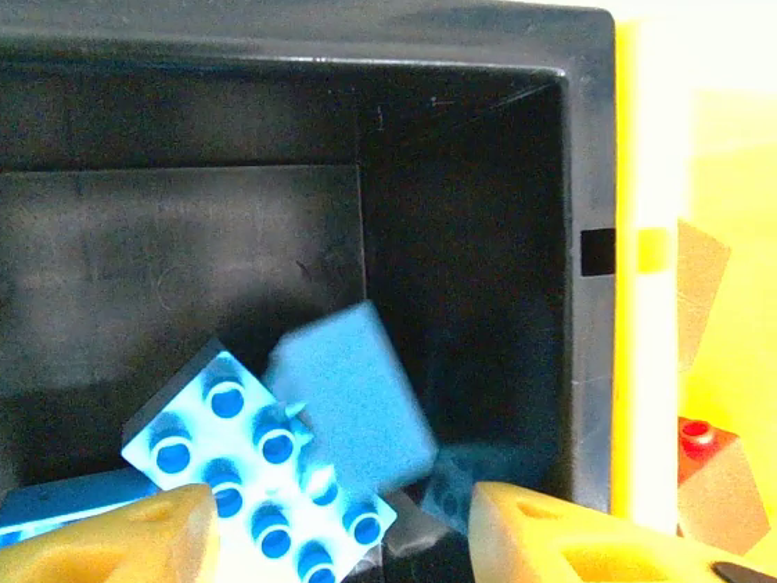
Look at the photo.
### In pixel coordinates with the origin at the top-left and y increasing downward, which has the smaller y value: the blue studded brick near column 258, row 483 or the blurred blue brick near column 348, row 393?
the blurred blue brick

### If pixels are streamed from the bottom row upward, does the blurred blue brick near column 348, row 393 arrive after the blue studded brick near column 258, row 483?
yes

